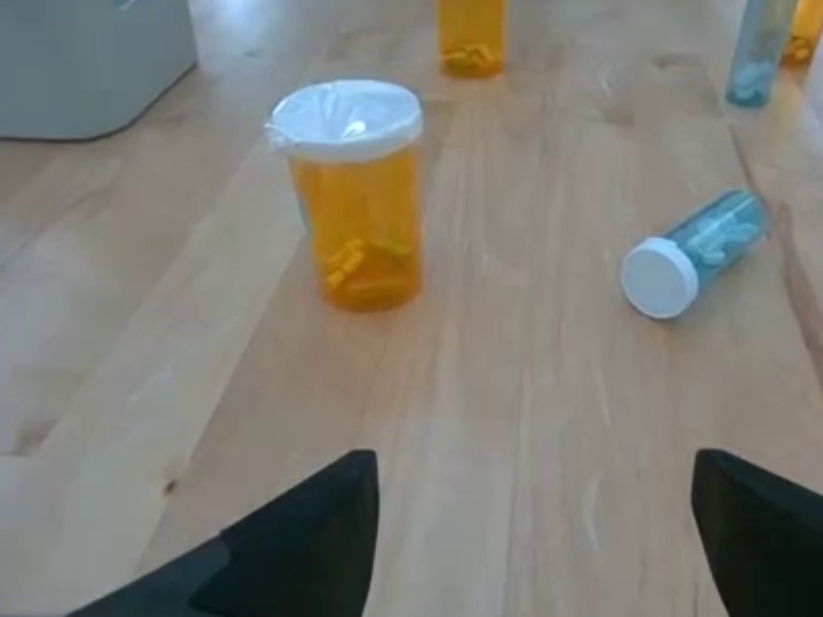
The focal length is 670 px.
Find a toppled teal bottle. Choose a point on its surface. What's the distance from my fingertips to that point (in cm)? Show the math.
Where the fingertips would meet: at (541, 484), depth ~ 11.0 cm
Toppled teal bottle: at (676, 261), depth ~ 21.4 cm
Ahead = object depth - fingertip depth = 21.4 - 11.0 = 10.4 cm
Right of the fingertips ~ 5.3 cm
Down from the fingertips ~ -5.3 cm
Straight-line distance = sqrt(ahead**2 + right**2 + down**2) = sqrt(10.4**2 + 5.3**2 + (-5.3)**2) = 12.8 cm
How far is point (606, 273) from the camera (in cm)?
25.0
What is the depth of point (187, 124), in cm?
34.5
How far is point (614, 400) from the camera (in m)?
0.20
